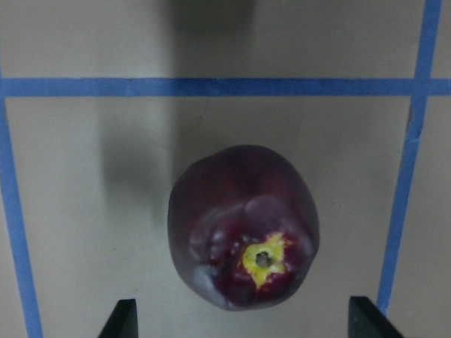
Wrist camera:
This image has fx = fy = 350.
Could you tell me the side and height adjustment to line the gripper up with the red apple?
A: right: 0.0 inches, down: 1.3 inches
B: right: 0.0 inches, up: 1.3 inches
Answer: B: right: 0.0 inches, up: 1.3 inches
